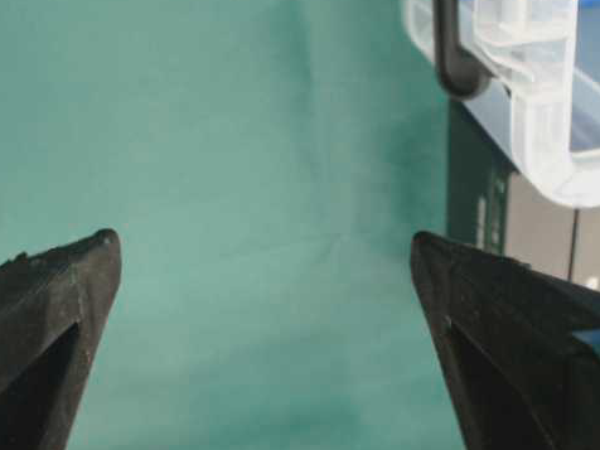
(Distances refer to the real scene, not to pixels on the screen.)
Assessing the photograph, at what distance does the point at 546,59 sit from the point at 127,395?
33.4 centimetres

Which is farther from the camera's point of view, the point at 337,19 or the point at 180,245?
the point at 180,245

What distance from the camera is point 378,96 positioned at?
0.410 meters

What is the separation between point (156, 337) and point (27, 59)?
0.573 ft

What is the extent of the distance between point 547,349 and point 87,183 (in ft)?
1.111

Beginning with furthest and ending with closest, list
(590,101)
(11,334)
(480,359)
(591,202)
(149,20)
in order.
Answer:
(149,20)
(590,101)
(591,202)
(480,359)
(11,334)

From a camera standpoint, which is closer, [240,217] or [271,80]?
[271,80]

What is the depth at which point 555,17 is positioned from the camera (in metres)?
0.232

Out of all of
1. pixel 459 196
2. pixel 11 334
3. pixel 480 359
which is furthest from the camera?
pixel 459 196

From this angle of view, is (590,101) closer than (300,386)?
Yes

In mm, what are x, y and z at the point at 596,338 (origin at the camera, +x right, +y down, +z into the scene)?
(37, 14, 102)

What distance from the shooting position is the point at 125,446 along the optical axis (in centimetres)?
50.0

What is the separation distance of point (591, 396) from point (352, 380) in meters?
0.415

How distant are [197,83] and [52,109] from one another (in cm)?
7.2

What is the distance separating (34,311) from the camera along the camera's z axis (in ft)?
0.389

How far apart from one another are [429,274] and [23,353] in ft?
0.240

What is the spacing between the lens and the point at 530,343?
105 millimetres

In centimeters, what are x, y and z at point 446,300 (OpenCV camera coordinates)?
(2.5, 1.3, 14.0)

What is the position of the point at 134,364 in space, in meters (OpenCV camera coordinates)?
(-0.097, 0.082, 0.469)

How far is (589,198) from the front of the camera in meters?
0.263

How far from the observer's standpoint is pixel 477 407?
13.4cm

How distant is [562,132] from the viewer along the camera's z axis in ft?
0.823

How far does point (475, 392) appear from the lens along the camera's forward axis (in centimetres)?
13.6
